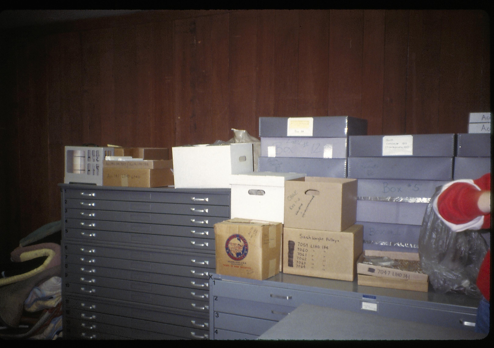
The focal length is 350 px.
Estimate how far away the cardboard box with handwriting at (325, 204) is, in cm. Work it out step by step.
Endpoints: (283, 204), (356, 204)
True span ~ 37.4 cm
Apparent span = 356 - 283 = 73 px
Distance from the camera = focal length * true span / apparent span = 350 * 37.4 / 73 = 179.3 cm
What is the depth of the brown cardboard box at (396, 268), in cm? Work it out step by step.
Endpoints: (356, 267), (427, 275)
True span ~ 34.1 cm
Apparent span = sqrt((427 - 356)**2 + (275 - 267)**2) = 71 px
Distance from the camera = focal length * true span / apparent span = 350 * 34.1 / 71 = 168.1 cm
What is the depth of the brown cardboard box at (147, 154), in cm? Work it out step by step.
Endpoints: (132, 153), (168, 153)
True span ~ 27.2 cm
Apparent span = 168 - 132 = 36 px
Distance from the camera = focal length * true span / apparent span = 350 * 27.2 / 36 = 264.4 cm
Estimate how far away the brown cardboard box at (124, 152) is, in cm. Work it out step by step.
Endpoints: (114, 151), (132, 151)
True span ~ 13.7 cm
Apparent span = 132 - 114 = 18 px
Distance from the camera = focal length * true span / apparent span = 350 * 13.7 / 18 = 266.4 cm
